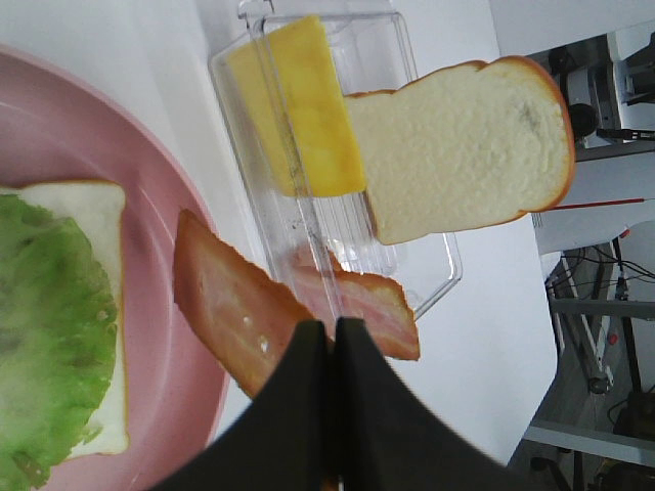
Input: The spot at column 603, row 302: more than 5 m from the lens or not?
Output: nope
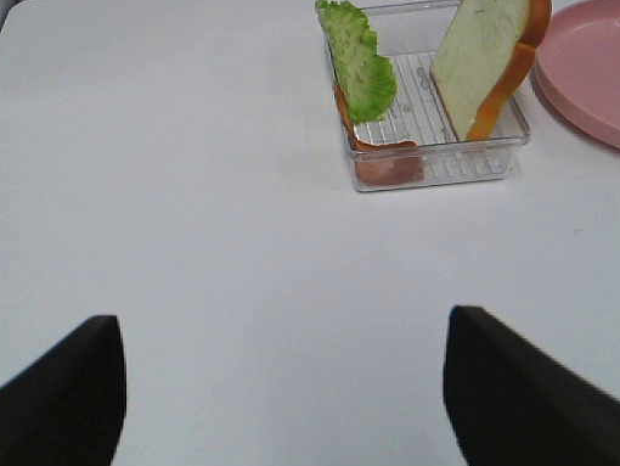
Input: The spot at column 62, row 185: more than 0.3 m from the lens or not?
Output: yep
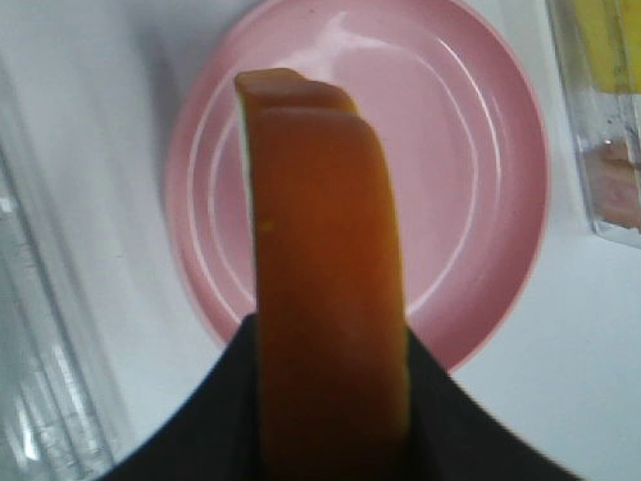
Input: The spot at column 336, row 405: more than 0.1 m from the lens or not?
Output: nope
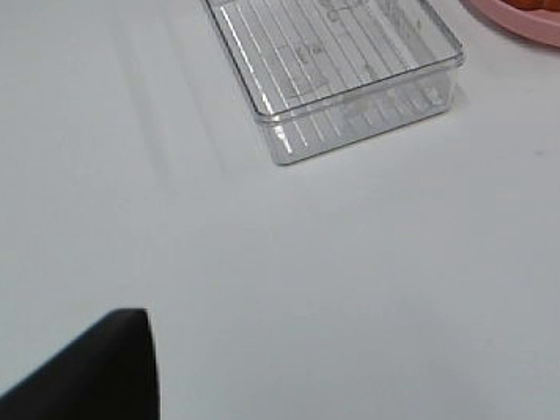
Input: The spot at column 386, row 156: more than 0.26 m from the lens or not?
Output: yep
